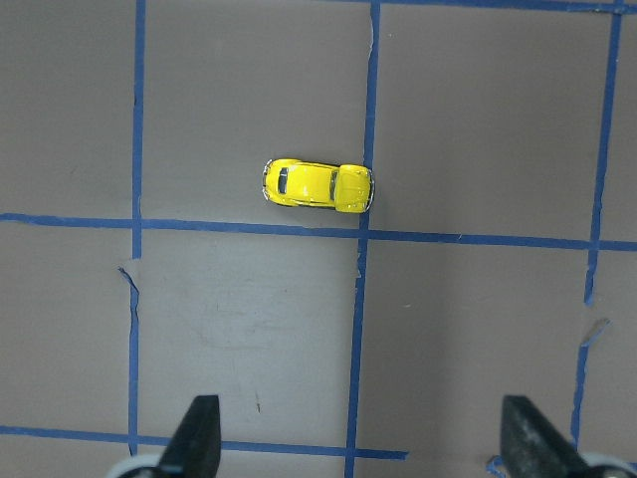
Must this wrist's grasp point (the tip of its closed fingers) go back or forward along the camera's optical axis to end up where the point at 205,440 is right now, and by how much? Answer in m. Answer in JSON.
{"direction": "back", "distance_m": 0.032}

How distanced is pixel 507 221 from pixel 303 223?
0.698ft

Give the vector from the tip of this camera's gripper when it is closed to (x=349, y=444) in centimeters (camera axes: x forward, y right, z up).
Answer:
(34.5, 1.9, -16.6)

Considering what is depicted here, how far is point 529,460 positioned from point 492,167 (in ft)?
1.297

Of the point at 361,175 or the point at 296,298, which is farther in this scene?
the point at 296,298

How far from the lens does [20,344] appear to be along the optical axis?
503 mm

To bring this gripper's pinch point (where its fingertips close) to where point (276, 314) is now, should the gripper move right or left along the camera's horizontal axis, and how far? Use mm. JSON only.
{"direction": "left", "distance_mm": 61}

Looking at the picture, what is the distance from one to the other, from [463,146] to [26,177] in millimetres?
460

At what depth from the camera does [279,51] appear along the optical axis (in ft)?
1.548

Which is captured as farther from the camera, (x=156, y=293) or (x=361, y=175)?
(x=156, y=293)

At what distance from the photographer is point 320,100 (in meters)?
0.475

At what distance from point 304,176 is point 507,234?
0.725ft

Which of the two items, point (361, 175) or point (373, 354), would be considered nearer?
point (361, 175)

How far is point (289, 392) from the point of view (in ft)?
1.646

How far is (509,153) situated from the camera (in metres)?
0.475

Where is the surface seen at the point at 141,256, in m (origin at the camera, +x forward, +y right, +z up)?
(0.492, -0.191, -0.017)

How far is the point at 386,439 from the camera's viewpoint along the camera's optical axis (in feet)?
1.652

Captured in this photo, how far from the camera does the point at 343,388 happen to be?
0.500m

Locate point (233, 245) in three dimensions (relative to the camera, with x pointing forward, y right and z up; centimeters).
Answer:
(49.0, -9.3, -0.5)

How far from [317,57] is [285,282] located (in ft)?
0.771

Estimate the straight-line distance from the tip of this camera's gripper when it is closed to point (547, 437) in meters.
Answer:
0.063

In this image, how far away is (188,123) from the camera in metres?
0.480

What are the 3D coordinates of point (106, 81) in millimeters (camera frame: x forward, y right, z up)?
(477, -223, 165)

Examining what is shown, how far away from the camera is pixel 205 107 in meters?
0.478

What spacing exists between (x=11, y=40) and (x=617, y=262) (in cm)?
67.2
